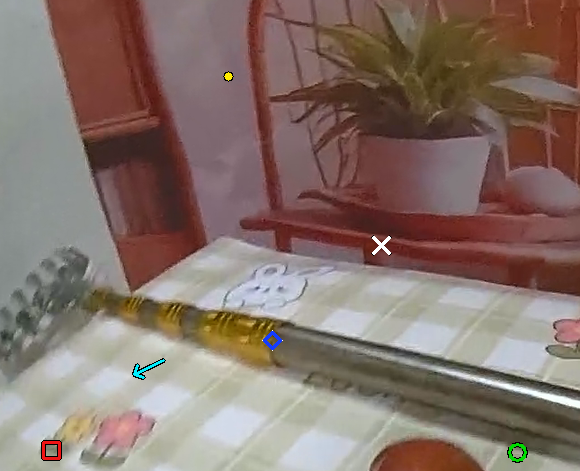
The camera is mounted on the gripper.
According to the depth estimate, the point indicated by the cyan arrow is 47.6 centimeters from the camera.
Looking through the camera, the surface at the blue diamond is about 43.1 centimeters away.
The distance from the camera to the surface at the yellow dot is 76.3 centimeters.
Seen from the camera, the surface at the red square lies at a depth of 41.1 centimeters.
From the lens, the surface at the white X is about 74.3 centimeters away.
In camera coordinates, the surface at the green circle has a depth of 31.0 centimeters.
